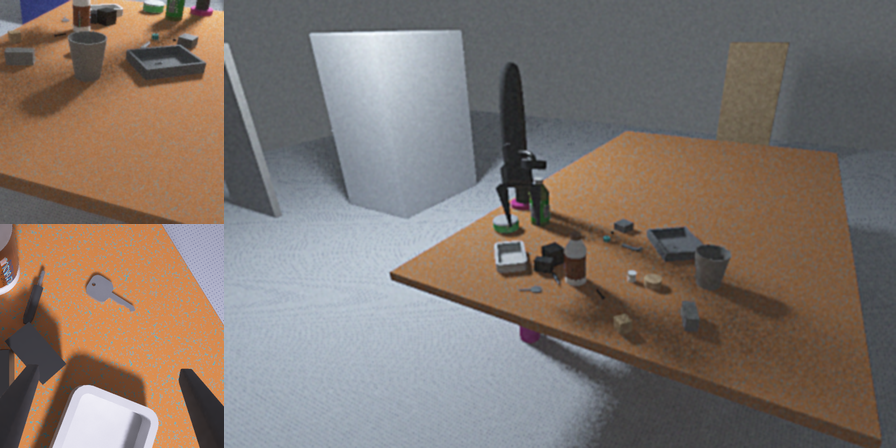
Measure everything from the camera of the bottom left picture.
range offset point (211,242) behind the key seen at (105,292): 80.7 cm
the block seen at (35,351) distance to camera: 23.6 cm
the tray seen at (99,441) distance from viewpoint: 26.8 cm
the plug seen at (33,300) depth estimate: 26.9 cm
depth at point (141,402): 28.8 cm
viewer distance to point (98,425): 27.0 cm
